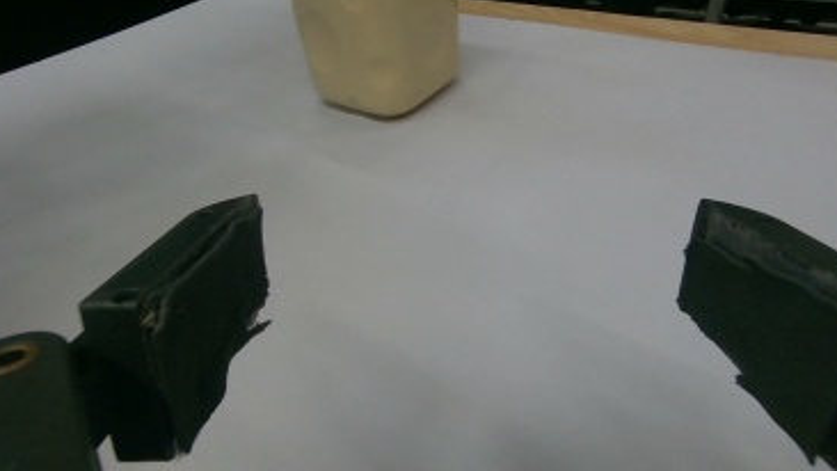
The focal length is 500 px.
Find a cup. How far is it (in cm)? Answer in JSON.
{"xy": [373, 14], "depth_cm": 27.1}
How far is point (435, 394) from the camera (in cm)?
16.9
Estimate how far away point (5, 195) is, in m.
0.304
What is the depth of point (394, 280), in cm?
21.2
